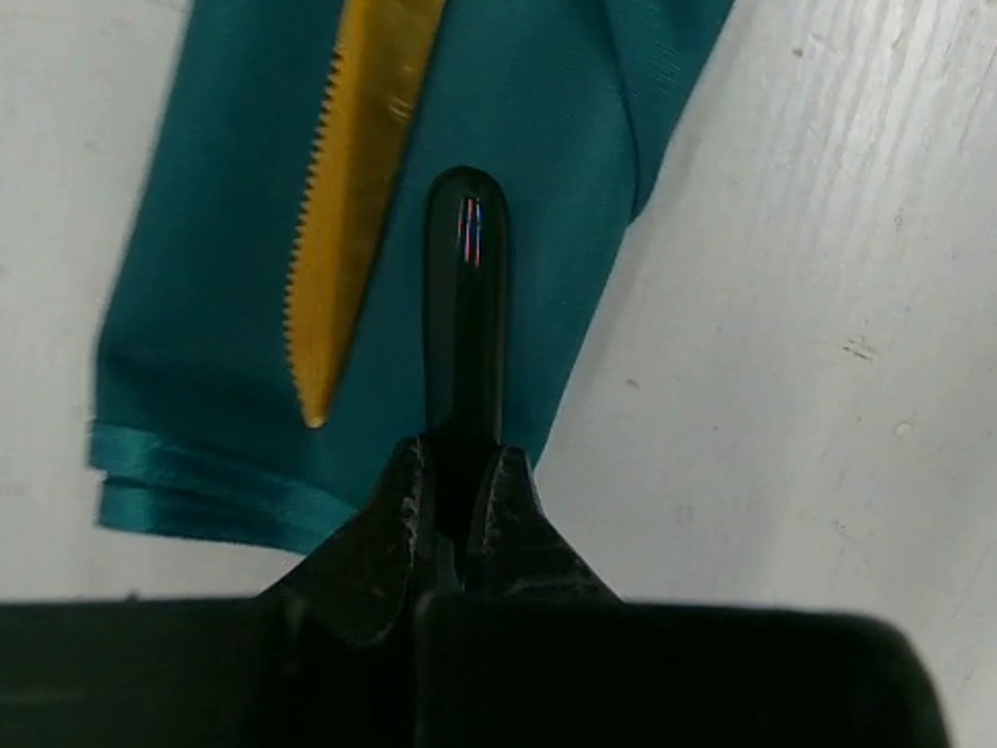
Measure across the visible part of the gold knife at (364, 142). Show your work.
Actual size: about 1.5 cm
Endpoints: (317, 131), (401, 152)
Apparent size = sqrt((401 - 317)^2 + (152 - 131)^2) = 87 px
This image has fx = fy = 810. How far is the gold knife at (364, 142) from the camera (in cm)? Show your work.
Depth = focal length * actual size / apparent size = 810 * 1.5 / 87 = 14.0 cm
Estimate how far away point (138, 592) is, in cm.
19.6
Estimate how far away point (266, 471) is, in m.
0.158
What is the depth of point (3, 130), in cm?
16.4
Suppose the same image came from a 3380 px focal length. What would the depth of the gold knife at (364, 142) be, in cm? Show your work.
Depth = focal length * actual size / apparent size = 3380 * 1.5 / 87 = 58.3 cm
